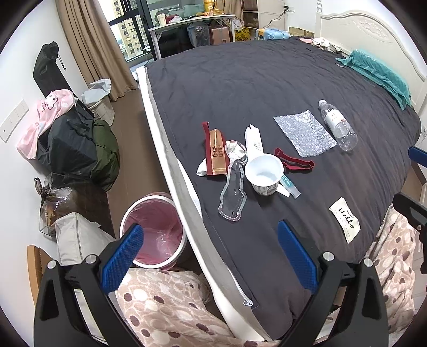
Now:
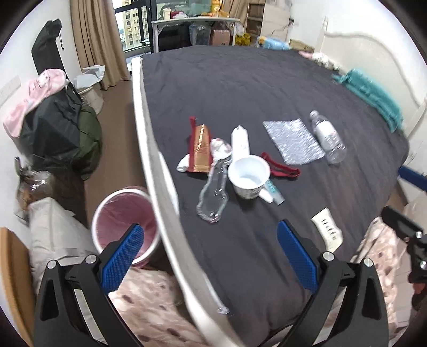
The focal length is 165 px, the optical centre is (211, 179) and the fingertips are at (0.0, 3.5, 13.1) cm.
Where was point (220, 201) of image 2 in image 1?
[240, 200]
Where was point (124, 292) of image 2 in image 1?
[155, 293]
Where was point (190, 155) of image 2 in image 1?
[207, 159]
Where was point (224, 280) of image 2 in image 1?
[247, 274]
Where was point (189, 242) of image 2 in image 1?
[212, 242]
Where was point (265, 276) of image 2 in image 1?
[286, 269]
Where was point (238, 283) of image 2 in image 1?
[261, 277]
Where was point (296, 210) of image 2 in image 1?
[312, 201]
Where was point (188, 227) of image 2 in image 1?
[211, 227]
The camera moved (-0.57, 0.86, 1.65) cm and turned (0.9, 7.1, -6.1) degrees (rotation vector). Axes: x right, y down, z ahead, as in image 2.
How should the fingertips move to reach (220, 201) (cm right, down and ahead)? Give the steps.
Same point in image 1: (240, 200)
Lens distortion: small
Without the rotation = (240, 200) rotated by (-0.9, -7.1, 6.1) degrees = (217, 204)
Disparity in x = 217 − 220 = -3 px, too small to triangulate
Estimated depth ≈ 28.2 cm
Right of the camera ≈ 1.6 cm
Down from the camera ≈ 3.9 cm
From the fingertips = (right, down, depth) − fingertips = (1.6, 3.9, 28.2) − (0.0, 3.5, 13.1) = (1.6, 0.4, 15.1) cm
Between the fingers? no
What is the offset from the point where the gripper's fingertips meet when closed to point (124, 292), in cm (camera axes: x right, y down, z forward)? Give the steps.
Same point in image 1: (155, 293)
Lens distortion: too large to triangulate
Estimated depth ≈ 19.1 cm
Right of the camera ≈ -14.1 cm
Down from the camera ≈ 18.3 cm
From the fingertips = (right, down, depth) − fingertips = (-14.1, 18.3, 19.1) − (0.0, 3.5, 13.1) = (-14.1, 14.8, 6.0) cm
Between the fingers? no
